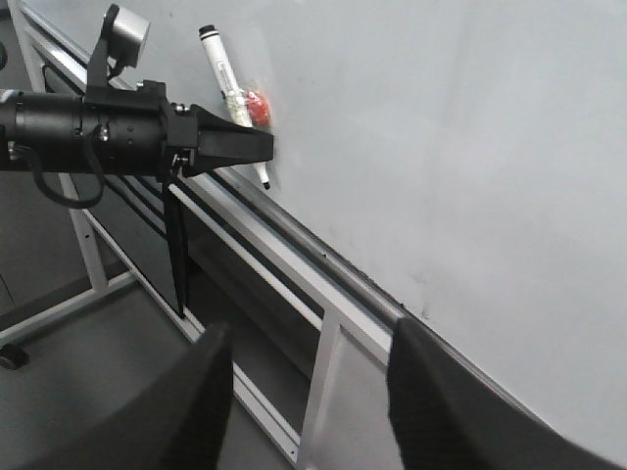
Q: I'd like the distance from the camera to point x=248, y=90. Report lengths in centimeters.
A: 39.7 centimeters
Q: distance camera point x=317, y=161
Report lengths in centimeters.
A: 36.9 centimeters
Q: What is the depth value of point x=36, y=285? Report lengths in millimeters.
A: 1126 millimeters
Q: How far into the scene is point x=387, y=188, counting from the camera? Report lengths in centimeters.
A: 32.5 centimeters
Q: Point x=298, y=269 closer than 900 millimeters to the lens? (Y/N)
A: Y
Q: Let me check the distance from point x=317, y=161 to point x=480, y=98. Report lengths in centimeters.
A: 14.7 centimeters
